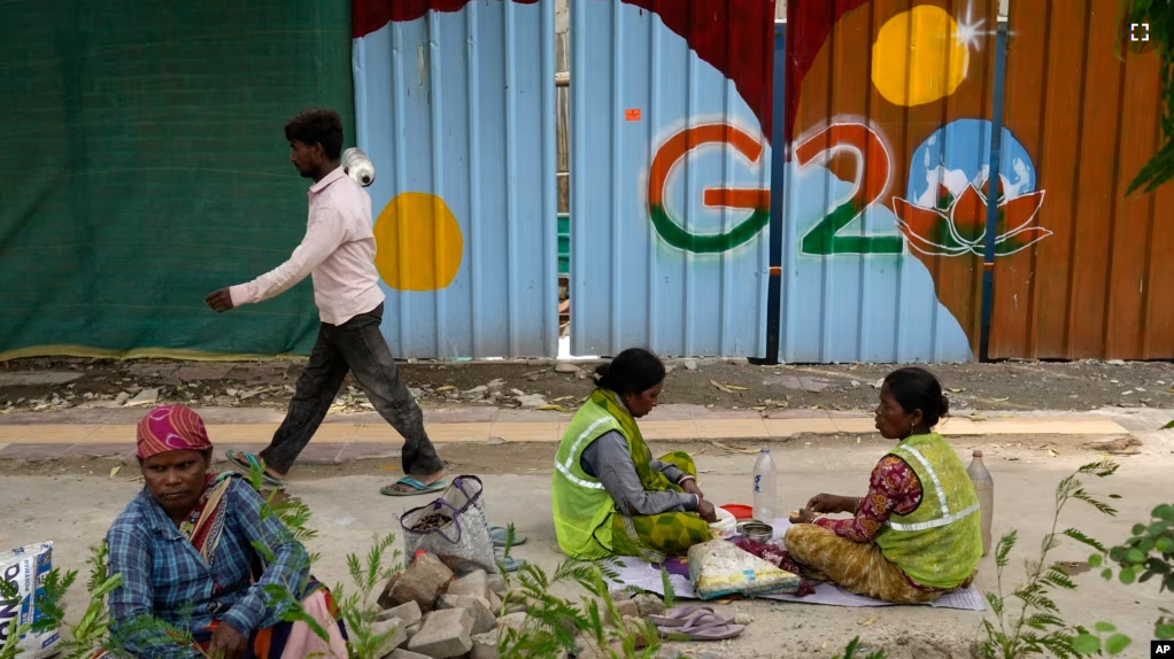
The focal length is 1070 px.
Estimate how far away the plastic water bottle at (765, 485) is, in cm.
478.5
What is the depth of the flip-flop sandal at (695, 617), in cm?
375.8
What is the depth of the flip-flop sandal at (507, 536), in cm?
465.2
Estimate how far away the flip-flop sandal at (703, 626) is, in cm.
369.5
